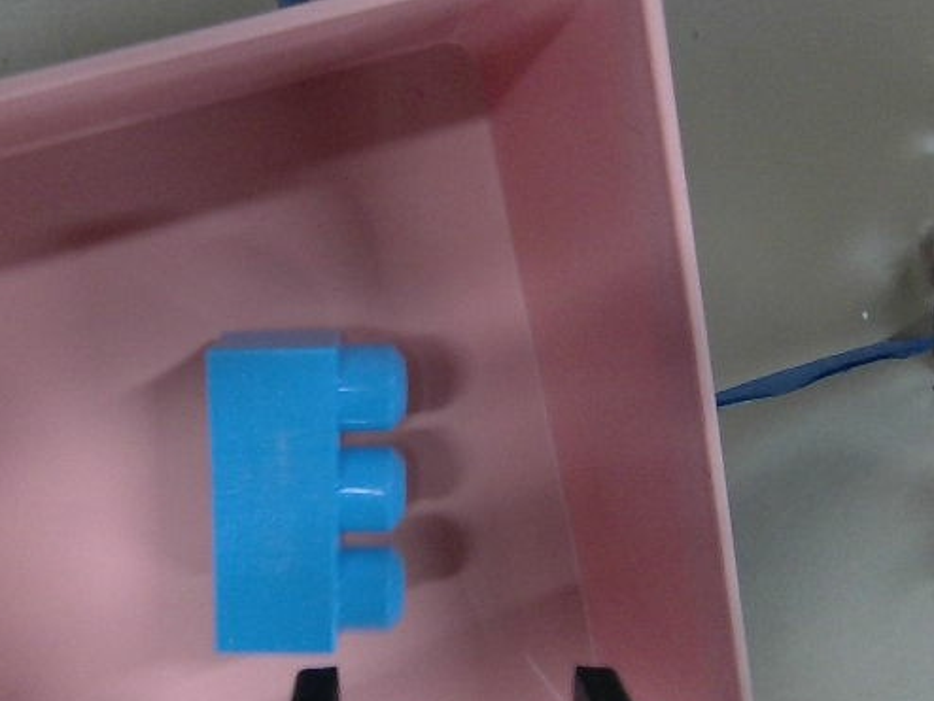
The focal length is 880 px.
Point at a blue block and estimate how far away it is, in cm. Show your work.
Pixel: (294, 490)
Edge pixels: (214, 492), (405, 492)
Size in the image = 405 − 214 = 191 px
Actual size ≈ 5.9 cm
Distance = focal length × actual size ÷ size in the image = 880 × 5.9 ÷ 191 = 27.2 cm
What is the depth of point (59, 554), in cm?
29.7
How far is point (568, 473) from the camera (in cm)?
32.8
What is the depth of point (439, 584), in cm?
33.2
